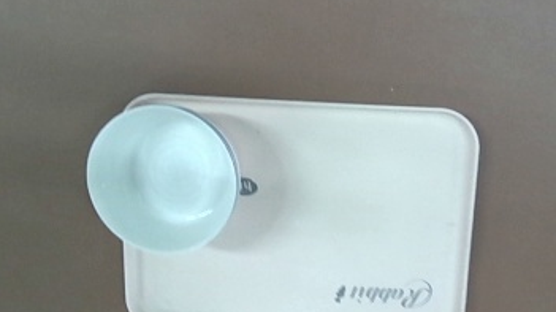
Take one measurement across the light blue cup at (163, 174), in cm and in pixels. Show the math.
Actual span ~ 12.0 cm
Edge pixels: (163, 105), (163, 252)
Span in pixels = 252 - 105 = 147 px
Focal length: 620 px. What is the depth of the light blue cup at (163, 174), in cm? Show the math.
Distance = focal length * actual span / span in pixels = 620 * 12.0 / 147 = 50.6 cm
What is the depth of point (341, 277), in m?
0.553
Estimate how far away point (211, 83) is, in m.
0.521
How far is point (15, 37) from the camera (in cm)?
51.8
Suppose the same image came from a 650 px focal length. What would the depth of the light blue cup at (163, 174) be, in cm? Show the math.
Distance = focal length * actual span / span in pixels = 650 * 12.0 / 147 = 53.1 cm
